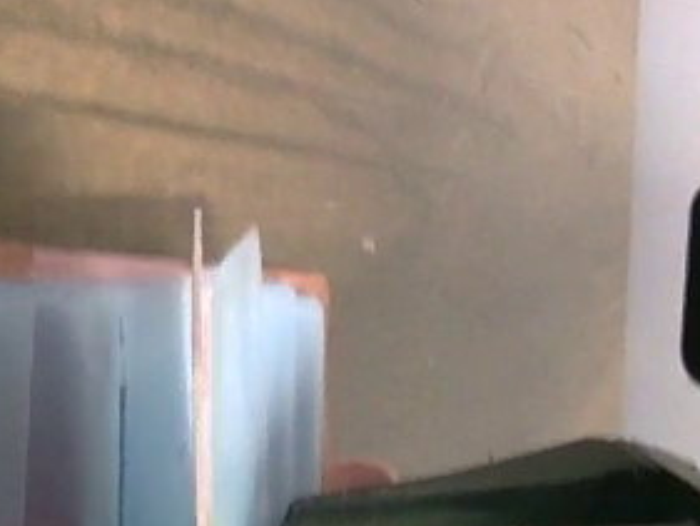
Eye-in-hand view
**Question:** Need depth of the surface at column 237, row 198 from the camera. (in cm)
**Answer:** 18.2 centimetres

**Question:** Can you tell how far the surface at column 208, row 71 is from the camera in cm?
**Answer:** 17.1 centimetres

**Question:** Quick one: the surface at column 384, row 370 nearer the lens than the surface at column 594, row 400?
**Answer:** yes

**Question:** Along the viewing direction, how far away is the surface at column 350, row 400 in cm?
**Answer:** 23.4 centimetres

**Question:** Can you tell if the surface at column 230, row 405 is closer to the camera than the surface at column 658, row 90?
**Answer:** yes

